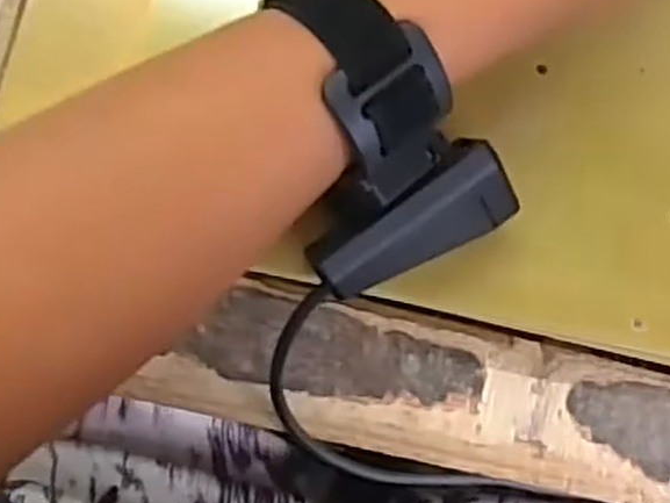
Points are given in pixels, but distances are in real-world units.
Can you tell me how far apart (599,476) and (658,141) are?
0.134 metres

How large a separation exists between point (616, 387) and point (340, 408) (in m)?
0.110

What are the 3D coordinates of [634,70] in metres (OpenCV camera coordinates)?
(0.114, -0.069, 0.330)

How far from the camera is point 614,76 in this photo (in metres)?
0.330

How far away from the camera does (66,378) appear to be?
241mm

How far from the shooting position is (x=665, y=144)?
0.327 meters

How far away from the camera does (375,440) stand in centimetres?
34.5

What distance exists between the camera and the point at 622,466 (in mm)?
345

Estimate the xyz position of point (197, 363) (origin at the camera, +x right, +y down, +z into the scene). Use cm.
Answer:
(-5.1, 4.2, 34.3)

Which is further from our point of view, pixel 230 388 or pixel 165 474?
pixel 165 474

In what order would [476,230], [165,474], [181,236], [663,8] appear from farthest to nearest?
[165,474]
[663,8]
[476,230]
[181,236]

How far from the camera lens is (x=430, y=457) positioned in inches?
13.65

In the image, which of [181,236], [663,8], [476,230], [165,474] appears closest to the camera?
[181,236]

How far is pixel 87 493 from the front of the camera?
1.422ft

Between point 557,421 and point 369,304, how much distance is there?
0.088 m

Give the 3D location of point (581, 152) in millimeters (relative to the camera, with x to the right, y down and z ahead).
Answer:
(92, -37, 326)

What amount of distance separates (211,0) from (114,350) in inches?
5.58

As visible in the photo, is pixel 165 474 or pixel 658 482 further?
pixel 165 474

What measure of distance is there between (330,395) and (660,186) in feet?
0.485

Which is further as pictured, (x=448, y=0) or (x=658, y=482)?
(x=658, y=482)

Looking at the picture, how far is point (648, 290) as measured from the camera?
0.322 metres

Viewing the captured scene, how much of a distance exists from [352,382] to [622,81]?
154mm

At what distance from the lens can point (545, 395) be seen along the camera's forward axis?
0.348 metres
